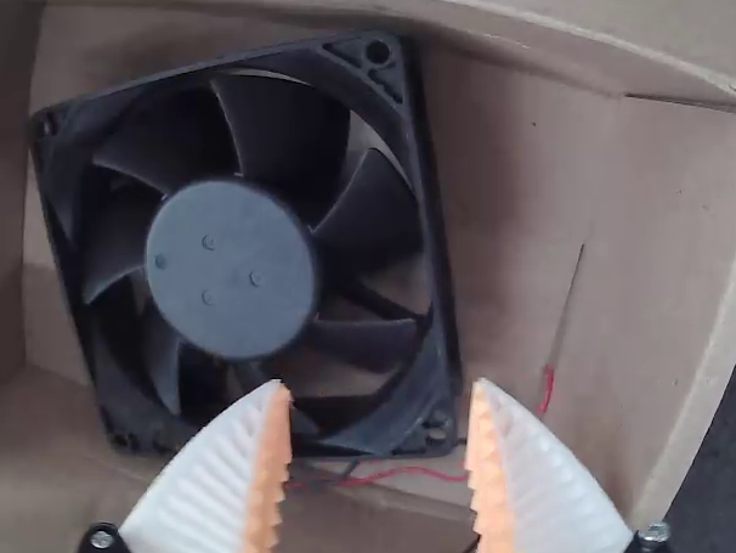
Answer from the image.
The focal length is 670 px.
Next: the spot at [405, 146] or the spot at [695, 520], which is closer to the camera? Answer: The spot at [405, 146].
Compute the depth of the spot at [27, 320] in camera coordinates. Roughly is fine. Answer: 194 mm.
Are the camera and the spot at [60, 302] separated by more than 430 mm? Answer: No.
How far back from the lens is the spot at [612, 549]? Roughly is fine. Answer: 87 mm.
